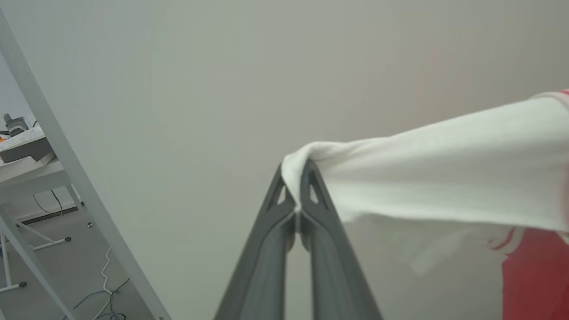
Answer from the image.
[request] Measure the straight-line distance from point (194, 209) to the spot at (263, 40). [centimetres]
[reply] 25.0 cm.
[request] Distance of point (79, 56) from the lens, in centimetres?
[reply] 31.2 cm.
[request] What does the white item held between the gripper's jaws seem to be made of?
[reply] It seems to be made of soft fabric.
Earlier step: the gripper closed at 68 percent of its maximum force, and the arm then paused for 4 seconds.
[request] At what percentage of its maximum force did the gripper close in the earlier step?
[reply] The gripper closed at 68 percent of its maximum force.
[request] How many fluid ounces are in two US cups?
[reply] 16 fluid ounces
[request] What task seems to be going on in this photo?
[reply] The gripper seems to be handling a piece of cloth, perhaps to fold or spread it.
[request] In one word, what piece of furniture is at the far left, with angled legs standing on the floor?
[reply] Table
